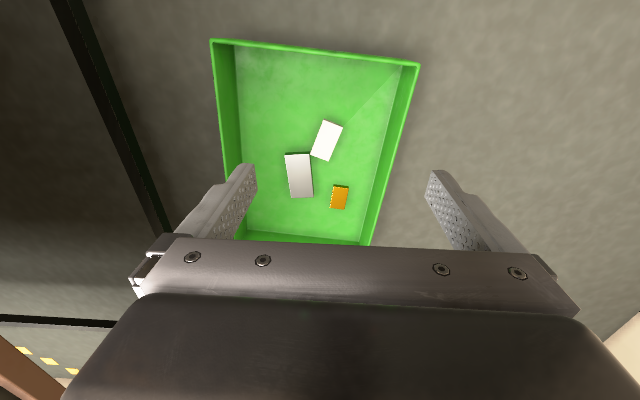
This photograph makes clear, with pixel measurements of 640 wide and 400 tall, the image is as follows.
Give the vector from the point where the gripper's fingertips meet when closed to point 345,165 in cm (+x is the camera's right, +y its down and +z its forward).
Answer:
(8.0, -11.3, 74.9)

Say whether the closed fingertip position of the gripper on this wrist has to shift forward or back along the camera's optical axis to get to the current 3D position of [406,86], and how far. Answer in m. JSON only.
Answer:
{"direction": "forward", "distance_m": 0.513}

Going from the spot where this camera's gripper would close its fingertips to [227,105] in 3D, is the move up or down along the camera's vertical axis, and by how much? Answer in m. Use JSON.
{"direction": "up", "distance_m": 0.266}

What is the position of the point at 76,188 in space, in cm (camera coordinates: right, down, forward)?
(-101.7, -4.8, 104.3)

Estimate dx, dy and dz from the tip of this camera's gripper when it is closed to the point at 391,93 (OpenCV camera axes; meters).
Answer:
(0.208, -0.317, 0.611)

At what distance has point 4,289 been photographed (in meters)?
1.46

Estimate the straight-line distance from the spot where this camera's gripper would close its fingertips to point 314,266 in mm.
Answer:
99

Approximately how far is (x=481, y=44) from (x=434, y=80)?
14.2 cm

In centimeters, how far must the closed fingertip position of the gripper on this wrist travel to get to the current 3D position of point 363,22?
71.9

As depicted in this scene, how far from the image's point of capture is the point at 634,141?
823 millimetres

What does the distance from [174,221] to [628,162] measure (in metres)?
1.75

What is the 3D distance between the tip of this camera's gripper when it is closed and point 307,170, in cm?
74.9

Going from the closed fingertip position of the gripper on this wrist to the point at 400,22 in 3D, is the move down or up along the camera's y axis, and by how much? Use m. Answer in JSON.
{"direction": "up", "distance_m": 0.474}

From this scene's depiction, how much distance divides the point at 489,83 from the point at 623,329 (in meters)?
1.64

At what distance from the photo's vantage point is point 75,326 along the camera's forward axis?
1218mm

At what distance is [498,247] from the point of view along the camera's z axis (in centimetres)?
9.6

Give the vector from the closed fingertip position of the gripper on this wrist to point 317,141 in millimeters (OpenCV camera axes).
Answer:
(-22, -185, 683)

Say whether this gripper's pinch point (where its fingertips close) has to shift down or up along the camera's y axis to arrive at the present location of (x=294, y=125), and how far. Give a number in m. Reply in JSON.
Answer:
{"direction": "up", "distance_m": 0.239}

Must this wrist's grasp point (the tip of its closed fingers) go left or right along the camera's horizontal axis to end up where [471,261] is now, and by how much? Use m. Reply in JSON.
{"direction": "right", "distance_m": 0.031}

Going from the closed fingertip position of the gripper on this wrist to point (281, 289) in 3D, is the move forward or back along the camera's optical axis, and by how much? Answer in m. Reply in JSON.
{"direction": "back", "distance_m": 0.099}
